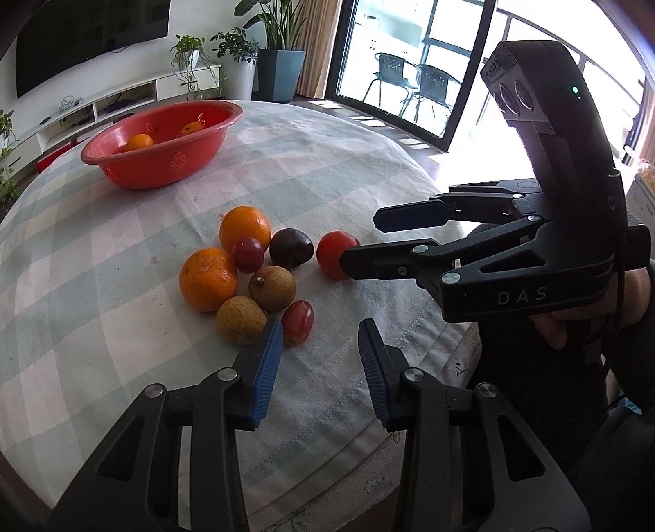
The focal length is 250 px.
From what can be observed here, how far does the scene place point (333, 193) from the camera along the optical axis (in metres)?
0.247

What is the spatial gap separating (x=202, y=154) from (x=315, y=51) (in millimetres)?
2565

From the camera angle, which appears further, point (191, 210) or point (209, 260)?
point (191, 210)

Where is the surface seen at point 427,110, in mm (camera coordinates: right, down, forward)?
(1011, -1416, 1898)

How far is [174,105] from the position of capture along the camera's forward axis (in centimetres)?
26.5

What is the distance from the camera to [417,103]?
6.353 ft

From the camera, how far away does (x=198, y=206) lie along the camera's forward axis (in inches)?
8.09

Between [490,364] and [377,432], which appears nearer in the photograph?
[377,432]

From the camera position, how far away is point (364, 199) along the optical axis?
0.247 m

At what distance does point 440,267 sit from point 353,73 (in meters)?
2.949

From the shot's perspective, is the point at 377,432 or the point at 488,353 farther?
the point at 488,353

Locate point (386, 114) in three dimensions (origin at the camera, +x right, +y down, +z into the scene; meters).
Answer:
(0.635, -1.398, 2.040)

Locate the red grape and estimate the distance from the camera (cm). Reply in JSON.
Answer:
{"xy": [298, 322], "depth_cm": 13.3}

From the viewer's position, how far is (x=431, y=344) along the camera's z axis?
143mm

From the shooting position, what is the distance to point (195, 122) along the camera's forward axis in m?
0.264

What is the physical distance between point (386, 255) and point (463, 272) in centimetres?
4.9

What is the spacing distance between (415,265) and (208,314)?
120 millimetres

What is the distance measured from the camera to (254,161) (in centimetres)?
26.9
